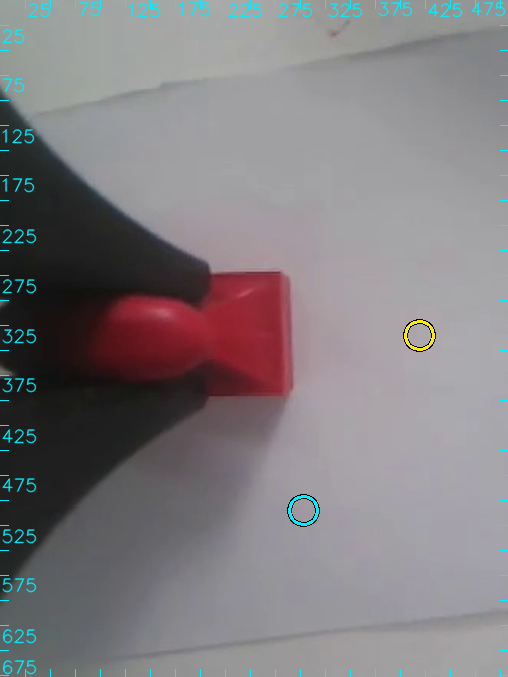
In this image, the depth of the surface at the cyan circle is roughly 13.5 centimetres.
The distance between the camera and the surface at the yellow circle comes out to 13.3 centimetres.
